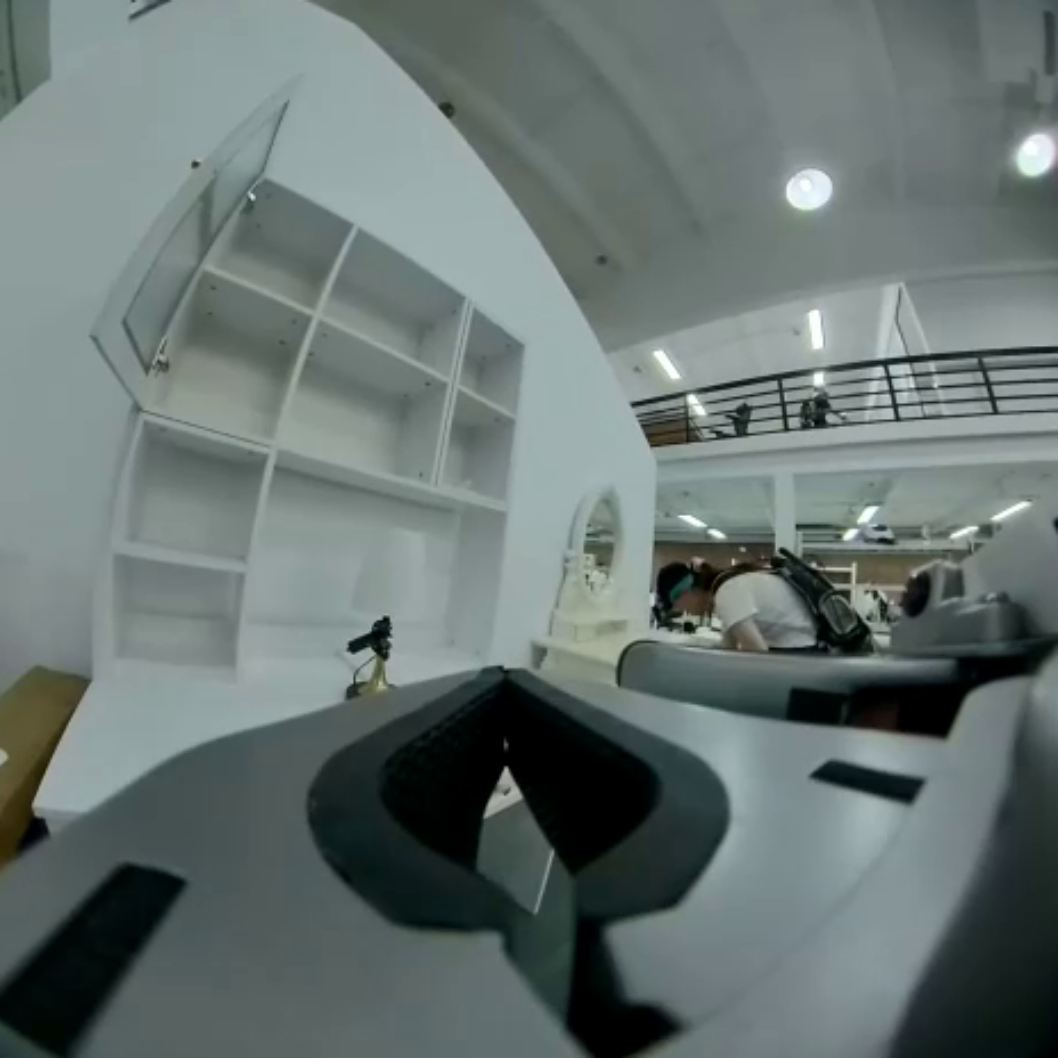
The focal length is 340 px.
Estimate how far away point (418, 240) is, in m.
1.21
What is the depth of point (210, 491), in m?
0.74
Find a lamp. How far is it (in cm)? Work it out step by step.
Location: (391, 580)
Endpoints: (356, 610), (415, 617)
Apparent size = √((415 - 356)² + (617 - 610)²) = 59 px
Real size ≈ 12.4 cm
Depth = focal length × real size / apparent size = 340 × 12.4 / 59 = 71.5 cm
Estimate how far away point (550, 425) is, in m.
1.75
